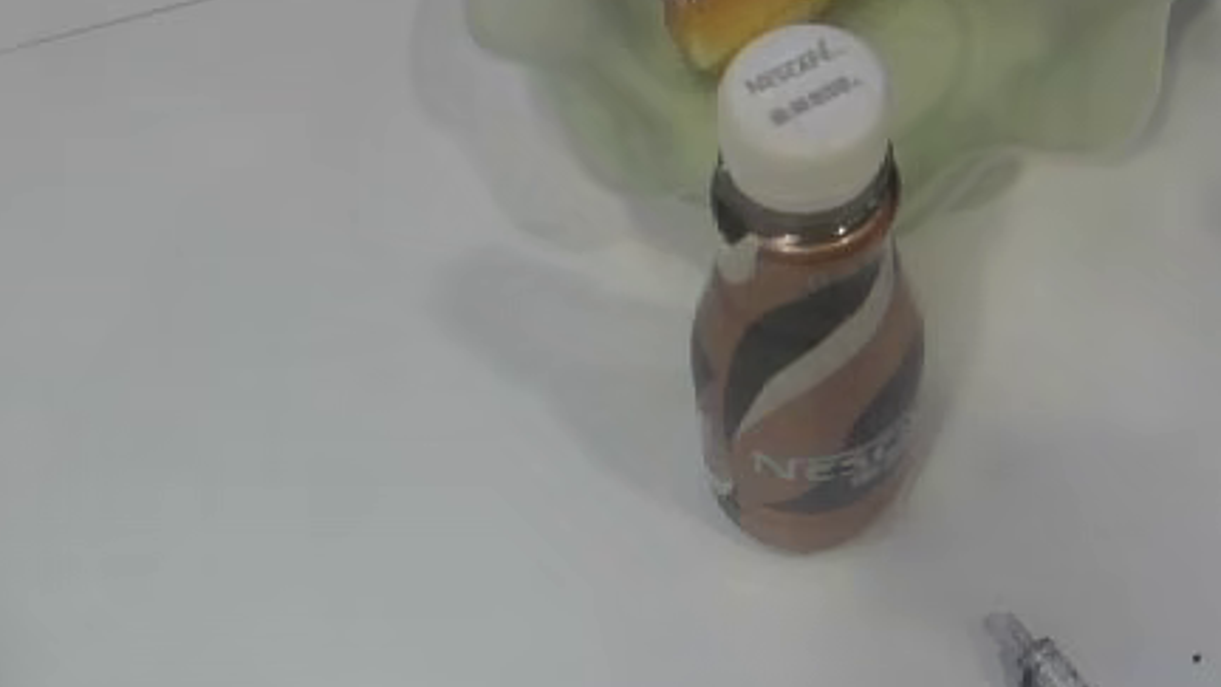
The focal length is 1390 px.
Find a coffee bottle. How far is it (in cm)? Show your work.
Position in the image: (806, 335)
Edges: (708, 288), (905, 288)
Span in pixels = 905 − 708 = 197 px
Actual span ≈ 4.3 cm
Distance = focal length × actual span / span in pixels = 1390 × 4.3 / 197 = 30.3 cm
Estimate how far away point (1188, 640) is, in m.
0.372
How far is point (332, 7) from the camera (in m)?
0.489
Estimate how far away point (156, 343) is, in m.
0.440
